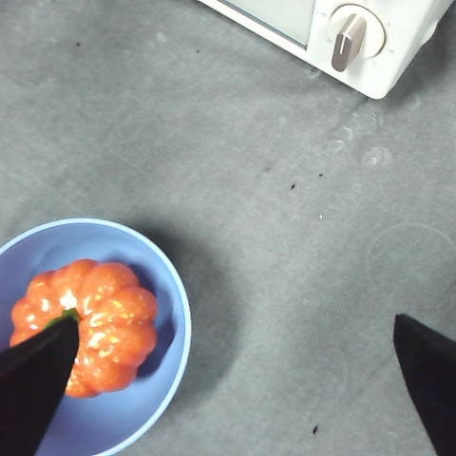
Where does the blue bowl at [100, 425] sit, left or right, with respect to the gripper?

Looks like left.

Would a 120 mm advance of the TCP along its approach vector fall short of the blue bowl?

Nope

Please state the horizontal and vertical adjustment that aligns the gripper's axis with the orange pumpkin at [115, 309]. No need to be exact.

Move the gripper 68 mm left and 58 mm down.

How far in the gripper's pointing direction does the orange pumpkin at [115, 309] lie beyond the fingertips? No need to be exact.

Approx. 103 mm.

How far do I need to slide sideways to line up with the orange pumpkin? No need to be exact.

Roughly 68 mm left for the orange pumpkin.

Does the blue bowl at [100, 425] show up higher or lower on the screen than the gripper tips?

The blue bowl at [100, 425] is lower in the image.

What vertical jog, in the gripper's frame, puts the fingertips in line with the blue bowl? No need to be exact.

A correction of 130 mm down.

